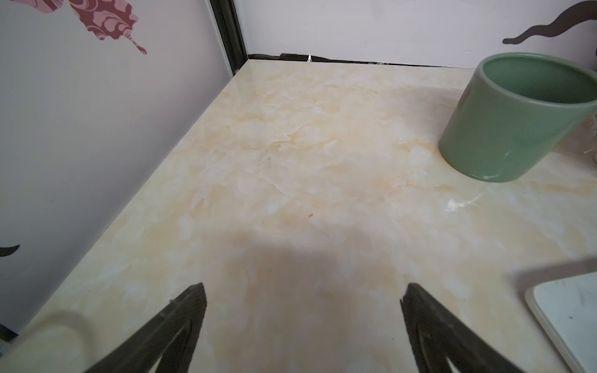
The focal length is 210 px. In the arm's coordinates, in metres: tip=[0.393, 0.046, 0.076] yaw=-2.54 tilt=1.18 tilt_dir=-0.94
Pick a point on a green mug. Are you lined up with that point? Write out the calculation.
Green mug: at (516, 119)
Where the gripper would land if lowered straight down: (306, 322)
Offset right in the image: about 0.161 m
Offset up in the image: about 0.108 m
Image right, in the arm's axes = (cos(yaw), sin(yaw)) = (cos(-2.54), sin(-2.54)) = (-0.824, -0.566)
Image up, in the arm's axes = (-sin(yaw), cos(yaw)) = (0.566, -0.824)
Move = offset right * image right + offset up * image up = 0.161 * (-0.824, -0.566) + 0.108 * (0.566, -0.824) = (-0.072, -0.180) m
Target = tip + move = (0.393, 0.046) + (-0.072, -0.180) = (0.321, -0.134) m
Distance to move = sqrt((-0.072)^2 + (-0.180)^2) = 0.194 m
Lined up (within 0.02 m)? 0.194 >= 0.02, so no
